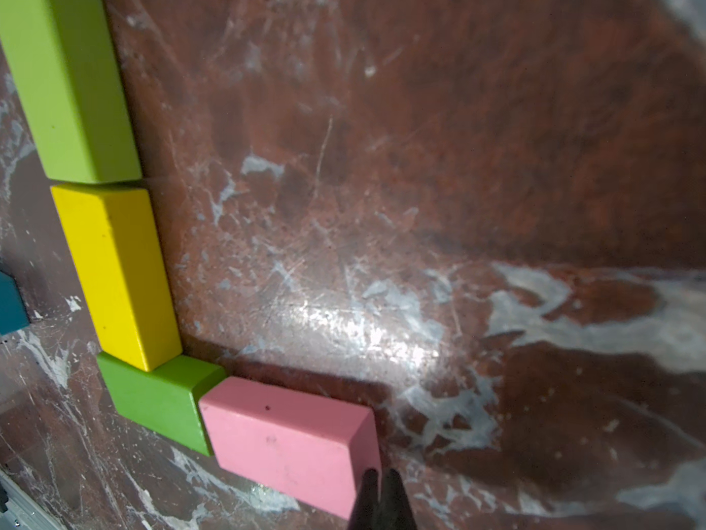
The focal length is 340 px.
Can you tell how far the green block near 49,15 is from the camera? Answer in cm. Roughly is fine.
9

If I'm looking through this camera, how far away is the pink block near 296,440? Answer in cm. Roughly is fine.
10

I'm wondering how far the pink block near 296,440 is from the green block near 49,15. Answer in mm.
122

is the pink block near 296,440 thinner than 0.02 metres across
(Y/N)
N

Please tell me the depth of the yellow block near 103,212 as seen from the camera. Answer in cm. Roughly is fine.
10

